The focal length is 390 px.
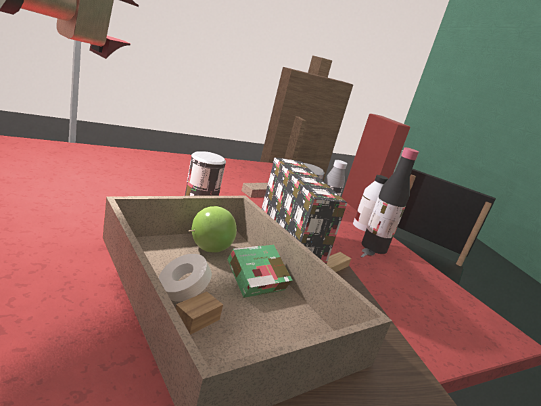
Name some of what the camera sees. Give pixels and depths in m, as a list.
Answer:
- block (199, 311): 0.484 m
- box (303, 206): 0.634 m
- bottle (390, 206): 0.806 m

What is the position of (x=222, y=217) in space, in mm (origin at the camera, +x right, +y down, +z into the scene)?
(-79, 24, 640)

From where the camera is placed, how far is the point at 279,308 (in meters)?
0.572

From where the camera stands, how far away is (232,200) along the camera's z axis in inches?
29.00

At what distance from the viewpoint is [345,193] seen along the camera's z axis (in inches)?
75.94

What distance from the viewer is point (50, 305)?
472 mm

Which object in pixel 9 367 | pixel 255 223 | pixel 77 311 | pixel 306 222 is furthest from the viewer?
pixel 255 223

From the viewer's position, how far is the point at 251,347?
48.4cm

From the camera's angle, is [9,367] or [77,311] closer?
[9,367]

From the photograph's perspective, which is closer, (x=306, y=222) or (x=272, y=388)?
(x=272, y=388)

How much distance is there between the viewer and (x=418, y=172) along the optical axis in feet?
6.692

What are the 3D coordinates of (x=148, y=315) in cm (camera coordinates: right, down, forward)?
(-14.3, 13.2, 45.0)

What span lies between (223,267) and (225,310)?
0.357 feet

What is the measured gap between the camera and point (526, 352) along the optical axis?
62.7 cm

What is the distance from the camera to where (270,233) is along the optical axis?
0.679 meters

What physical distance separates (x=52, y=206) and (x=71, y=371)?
0.388 metres

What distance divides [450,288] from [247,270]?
1.467 feet

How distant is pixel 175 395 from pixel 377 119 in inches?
62.65
